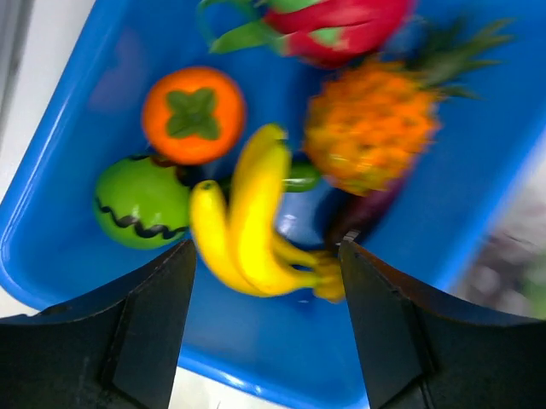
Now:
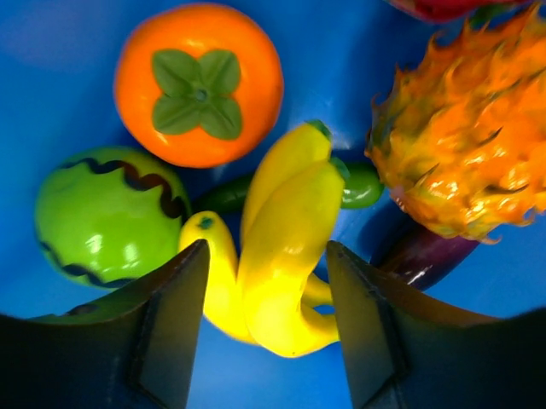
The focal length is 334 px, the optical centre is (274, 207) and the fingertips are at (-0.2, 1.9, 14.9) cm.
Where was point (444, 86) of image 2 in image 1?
[333, 99]
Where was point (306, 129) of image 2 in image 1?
[264, 128]
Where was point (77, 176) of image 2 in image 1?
[122, 164]
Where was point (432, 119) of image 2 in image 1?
[328, 117]
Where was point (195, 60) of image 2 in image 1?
[190, 95]
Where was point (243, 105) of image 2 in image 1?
[220, 120]
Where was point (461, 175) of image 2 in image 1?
[349, 144]
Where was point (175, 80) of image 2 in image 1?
[178, 108]
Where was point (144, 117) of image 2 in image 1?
[161, 130]
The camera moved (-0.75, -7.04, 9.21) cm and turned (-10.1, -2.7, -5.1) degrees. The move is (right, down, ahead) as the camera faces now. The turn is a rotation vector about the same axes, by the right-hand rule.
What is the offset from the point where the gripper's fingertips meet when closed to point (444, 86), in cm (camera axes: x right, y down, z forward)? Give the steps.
In image 1: (333, 99)
Lens distortion: small
Without the rotation = (333, 99) rotated by (10.1, 2.7, 5.1) degrees = (368, 35)
Shift in x = 368 - 444 = -76 px
Pixels from centre = 368 - 274 = 94 px
Depth = (focal length * move right - pixels from centre * move ahead) / shift = (334 * (-0.75) - 94 * 9.21) / (-76) = (-250.5 - 865.74) / (-76) = -1116.24 / (-76) = 14.7 cm
Right of the camera = (x - centre x) * depth / focal length = (444 - 274) * 14.7 / 334 = 7.5 cm
Down from the camera = (y - centre y) * depth / focal length = (86 - 207) * 14.7 / 334 = -5.3 cm
Offset = (right, down, depth) - fingertips = (7.5, -5.3, 14.7) - (-0.2, 1.9, 14.9) = (7.7, -7.2, -0.2) cm
Between the fingers? no
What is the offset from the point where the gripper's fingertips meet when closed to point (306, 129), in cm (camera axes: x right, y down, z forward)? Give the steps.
In image 1: (264, 128)
Lens distortion: small
Without the rotation = (264, 128) rotated by (10.1, 2.7, 5.1) degrees = (290, 63)
Shift in y = 63 - 129 = -66 px
Pixels from centre = 63 - 207 = -144 px
Depth = (focal length * move down - pixels from centre * move ahead) / shift = (334 * (-7.04) - (-144) * 9.21) / (-66) = (-2351.36 - (-1326.24)) / (-66) = -1025.12 / (-66) = 15.5 cm
Right of the camera = (x - centre x) * depth / focal length = (306 - 274) * 15.5 / 334 = 1.5 cm
Down from the camera = (y - centre y) * depth / focal length = (129 - 207) * 15.5 / 334 = -3.6 cm
Offset = (right, down, depth) - fingertips = (1.5, -3.6, 15.5) - (-0.2, 1.9, 14.9) = (1.7, -5.5, 0.6) cm
Between the fingers? no
